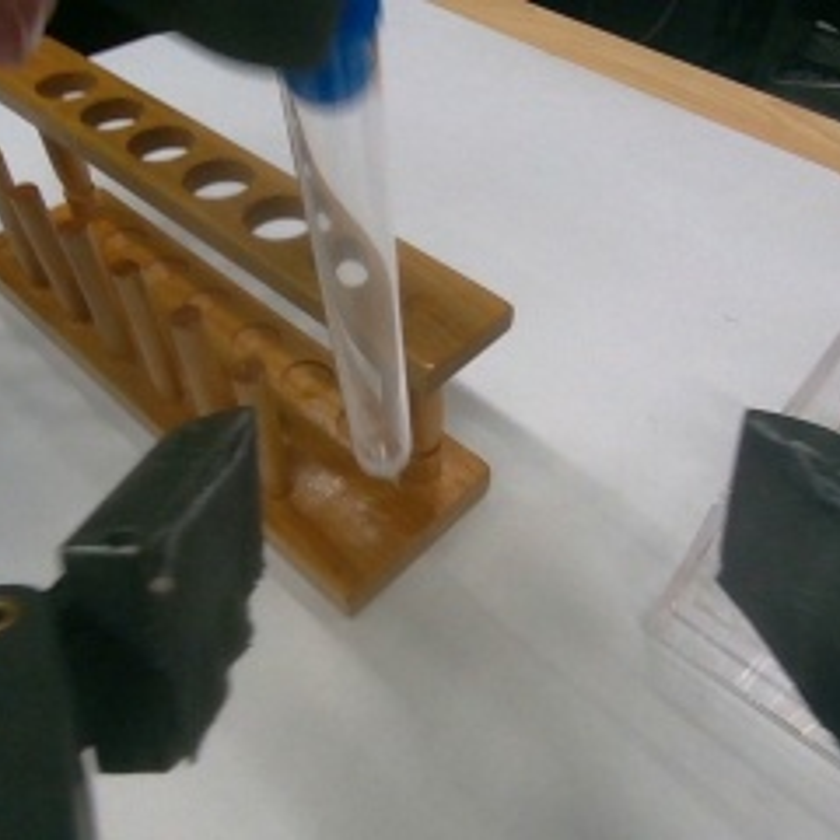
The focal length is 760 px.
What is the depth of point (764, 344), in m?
0.318
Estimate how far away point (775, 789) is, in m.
0.205
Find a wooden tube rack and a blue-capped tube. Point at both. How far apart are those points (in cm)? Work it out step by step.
Wooden tube rack: at (190, 348), depth ~ 22.1 cm
Blue-capped tube: at (330, 92), depth ~ 10.1 cm
Gap across the image ~ 5.9 cm
Depth gap = 22.1 - 10.1 = 12.0 cm
Total distance = sqrt(gap across the image**2 + depth gap**2) = sqrt(5.9**2 + 12.0**2) = 13.4 cm
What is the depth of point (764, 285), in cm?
34.4
